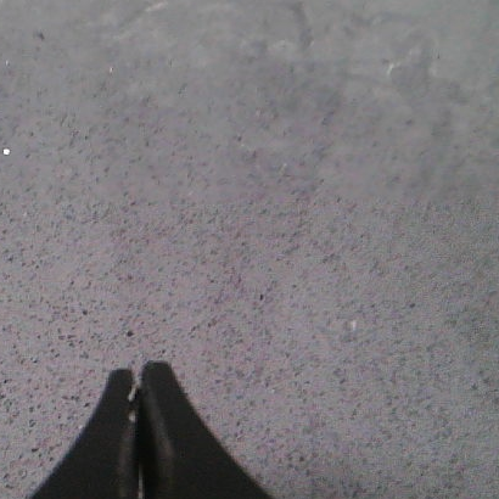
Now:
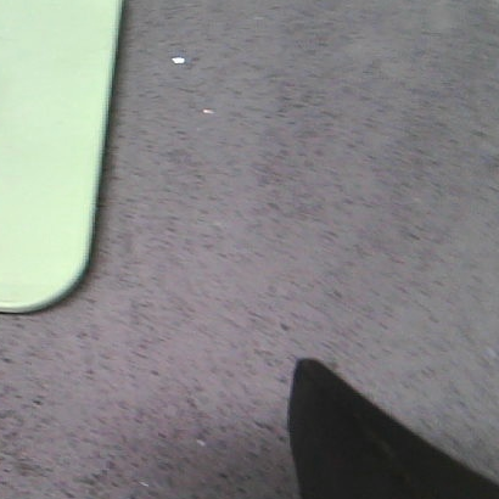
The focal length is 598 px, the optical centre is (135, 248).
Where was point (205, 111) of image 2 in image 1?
[2, 151]
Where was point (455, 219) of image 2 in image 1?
[223, 203]
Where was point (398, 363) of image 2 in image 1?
[186, 323]
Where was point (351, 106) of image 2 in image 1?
[130, 131]
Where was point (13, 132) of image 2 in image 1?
out of view
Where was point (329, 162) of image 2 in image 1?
[115, 176]
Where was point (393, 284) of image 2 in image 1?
[177, 261]
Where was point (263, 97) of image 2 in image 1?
[54, 134]
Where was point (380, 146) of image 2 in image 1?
[157, 158]
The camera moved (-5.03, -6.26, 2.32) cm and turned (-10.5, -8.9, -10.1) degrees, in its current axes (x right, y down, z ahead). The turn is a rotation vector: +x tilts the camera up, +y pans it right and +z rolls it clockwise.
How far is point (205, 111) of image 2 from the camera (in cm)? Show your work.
In image 1: (2, 151)
Lens distortion: small
Corrected for the turn = (2, 151) rotated by (10.5, 8.9, 10.1) degrees = (122, 23)
Parallax in y = 23 − 111 = -88 px
Pixels from centre = 23 − 248 = -225 px
Depth = (focal length × move down − pixels from centre × move ahead) / parallax = (598 × (-6.26) − (-225) × 2.32) / (-88) = (-3743.48 − (-522)) / (-88) = -3221.48 / (-88) = 36.6 cm
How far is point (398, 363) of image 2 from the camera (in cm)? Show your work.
In image 1: (186, 323)
Lens distortion: small
Corrected for the turn = (186, 323) rotated by (10.5, 8.9, 10.1) degrees = (276, 230)
Parallax in y = 230 − 363 = -133 px
Pixels from centre = 230 − 248 = -18 px
Depth = (focal length × move down − pixels from centre × move ahead) / parallax = (598 × (-6.26) − (-18) × 2.32) / (-133) = (-3743.48 − (-41.76)) / (-133) = -3701.72 / (-133) = 27.8 cm
